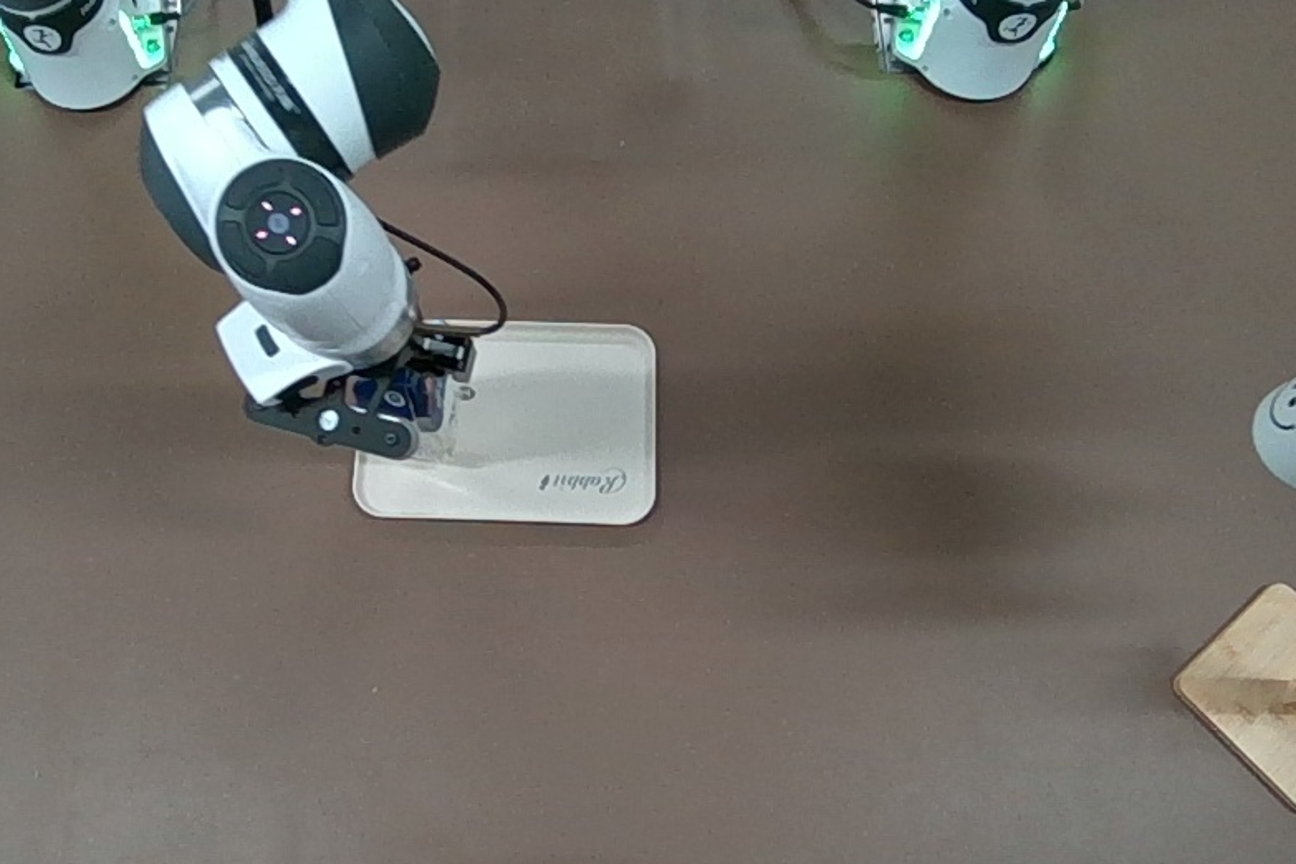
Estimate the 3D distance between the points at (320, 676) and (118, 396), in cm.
37.4
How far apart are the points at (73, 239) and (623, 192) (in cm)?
61.9
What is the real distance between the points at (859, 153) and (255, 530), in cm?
79.1
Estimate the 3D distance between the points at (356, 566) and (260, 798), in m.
0.233
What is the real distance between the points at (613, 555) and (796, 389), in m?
0.265
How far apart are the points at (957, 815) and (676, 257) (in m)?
0.621
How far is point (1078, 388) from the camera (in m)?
1.141
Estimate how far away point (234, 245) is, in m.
0.552
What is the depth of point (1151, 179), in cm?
122.8
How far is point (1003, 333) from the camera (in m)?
1.161
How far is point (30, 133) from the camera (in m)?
1.280
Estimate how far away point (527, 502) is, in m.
1.101
